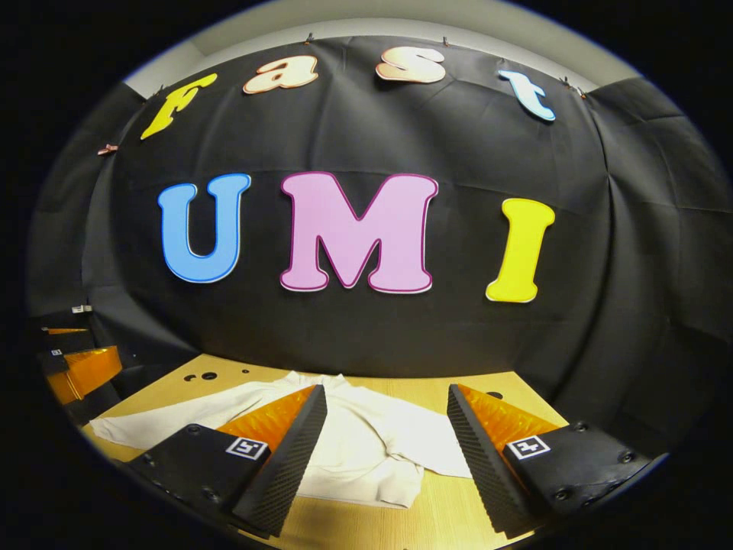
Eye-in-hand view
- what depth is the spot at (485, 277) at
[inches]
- 23.2 in.
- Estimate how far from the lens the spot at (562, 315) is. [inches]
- 23.6 in.
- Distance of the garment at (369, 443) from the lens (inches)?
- 14.8 in.
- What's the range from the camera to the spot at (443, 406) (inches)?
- 20.5 in.
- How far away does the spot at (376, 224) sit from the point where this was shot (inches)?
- 22.2 in.
